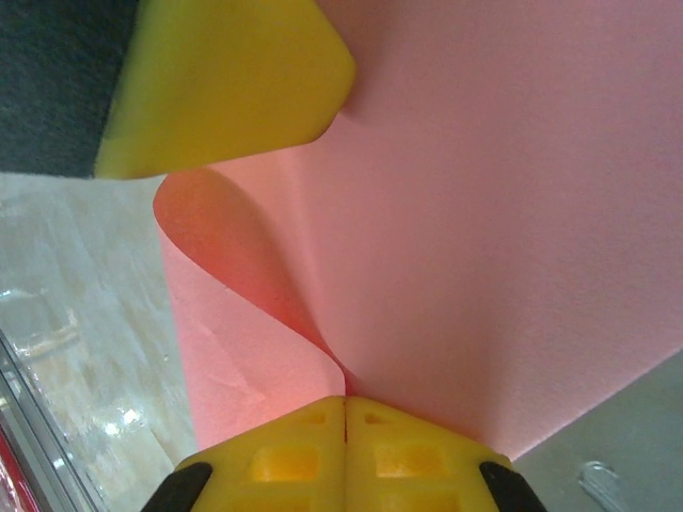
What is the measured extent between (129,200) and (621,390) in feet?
0.451

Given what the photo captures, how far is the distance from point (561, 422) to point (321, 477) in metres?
0.040

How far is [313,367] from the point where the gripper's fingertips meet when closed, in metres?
0.013

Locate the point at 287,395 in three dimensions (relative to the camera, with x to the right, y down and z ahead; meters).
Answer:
(-0.013, 0.032, 0.100)

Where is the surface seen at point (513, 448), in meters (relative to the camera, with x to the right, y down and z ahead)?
(0.030, 0.033, 0.073)

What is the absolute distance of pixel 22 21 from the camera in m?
0.038

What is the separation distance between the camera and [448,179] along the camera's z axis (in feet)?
0.234

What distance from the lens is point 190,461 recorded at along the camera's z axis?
0.065 meters

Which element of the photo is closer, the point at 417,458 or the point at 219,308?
the point at 417,458

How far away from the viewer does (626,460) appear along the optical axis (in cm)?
6.3

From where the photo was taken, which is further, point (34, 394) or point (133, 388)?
point (34, 394)

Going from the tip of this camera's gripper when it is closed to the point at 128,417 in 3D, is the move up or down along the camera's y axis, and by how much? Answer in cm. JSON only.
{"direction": "down", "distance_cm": 2.8}

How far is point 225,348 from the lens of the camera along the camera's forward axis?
0.359 feet

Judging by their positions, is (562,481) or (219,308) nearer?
(562,481)

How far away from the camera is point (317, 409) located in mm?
83

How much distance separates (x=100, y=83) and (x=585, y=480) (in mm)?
88

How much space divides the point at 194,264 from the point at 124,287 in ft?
0.195

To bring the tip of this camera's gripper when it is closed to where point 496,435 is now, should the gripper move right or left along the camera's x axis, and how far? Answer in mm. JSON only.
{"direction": "right", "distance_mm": 27}

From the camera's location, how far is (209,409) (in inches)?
4.79

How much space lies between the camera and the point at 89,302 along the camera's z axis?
0.552 ft

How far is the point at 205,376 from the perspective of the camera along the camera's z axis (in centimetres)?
11.9

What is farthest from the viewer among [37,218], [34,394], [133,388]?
[34,394]

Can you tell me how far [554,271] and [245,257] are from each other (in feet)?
0.214

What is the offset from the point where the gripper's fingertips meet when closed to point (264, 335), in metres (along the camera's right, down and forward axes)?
(-0.019, -0.017, 0.007)

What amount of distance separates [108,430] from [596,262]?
7.85 inches

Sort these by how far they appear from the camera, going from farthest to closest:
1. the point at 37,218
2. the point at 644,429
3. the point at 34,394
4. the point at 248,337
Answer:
the point at 34,394 > the point at 37,218 > the point at 248,337 > the point at 644,429

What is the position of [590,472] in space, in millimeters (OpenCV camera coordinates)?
(40, 34, 67)
